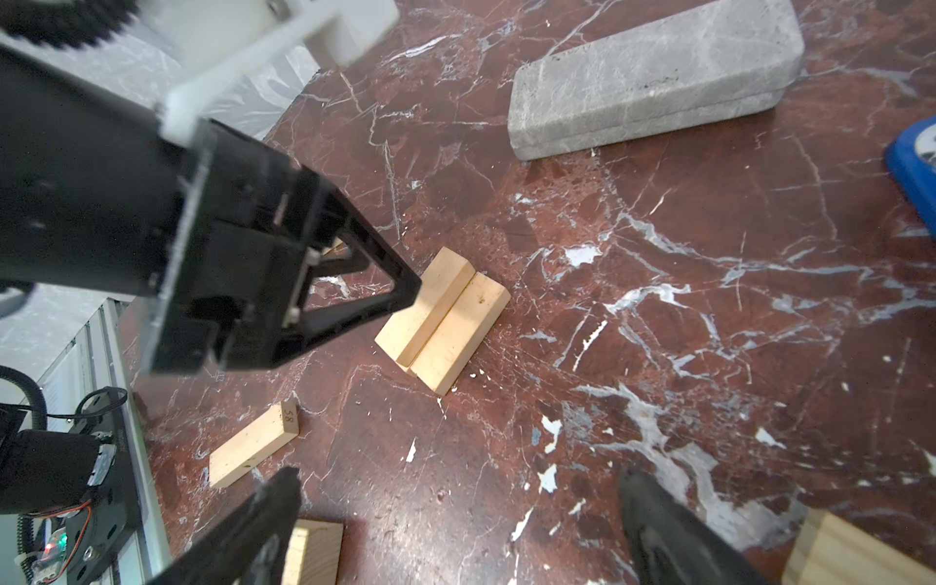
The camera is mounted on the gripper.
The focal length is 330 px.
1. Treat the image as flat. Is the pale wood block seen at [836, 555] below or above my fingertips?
Below
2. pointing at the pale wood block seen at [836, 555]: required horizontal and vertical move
Right by 13.0 centimeters, down by 3.6 centimeters
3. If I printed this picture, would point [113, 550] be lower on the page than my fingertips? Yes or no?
Yes
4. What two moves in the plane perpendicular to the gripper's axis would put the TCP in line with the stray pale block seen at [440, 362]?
Left by 0.7 centimeters, down by 4.1 centimeters
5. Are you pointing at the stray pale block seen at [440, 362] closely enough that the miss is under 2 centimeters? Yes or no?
No
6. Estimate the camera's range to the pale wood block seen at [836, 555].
11.1 centimeters
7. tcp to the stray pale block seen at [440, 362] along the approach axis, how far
10.5 centimeters
